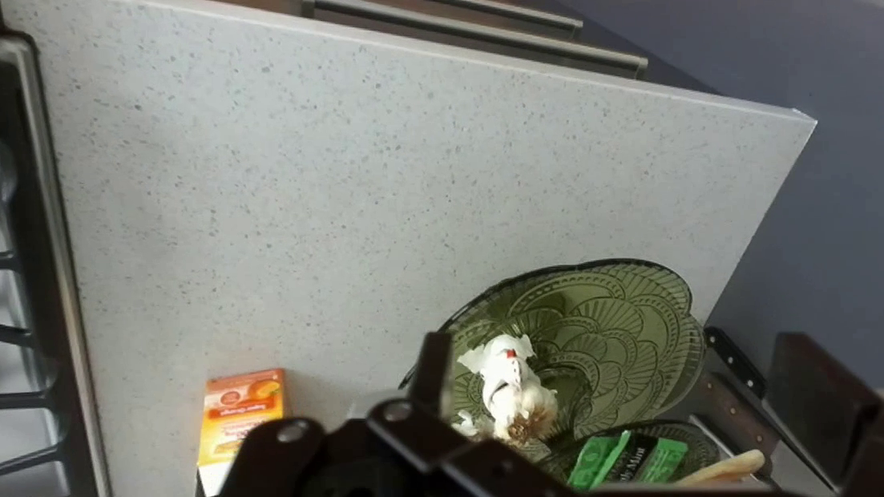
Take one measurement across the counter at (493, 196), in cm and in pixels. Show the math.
Actual span ≈ 68.4 cm
Edges: (80, 285), (814, 128)
Apparent span = √((814 - 80)² + (285 - 128)²) = 751 px
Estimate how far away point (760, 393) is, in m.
0.64
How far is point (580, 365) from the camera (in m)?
0.54
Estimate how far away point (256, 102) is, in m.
0.42
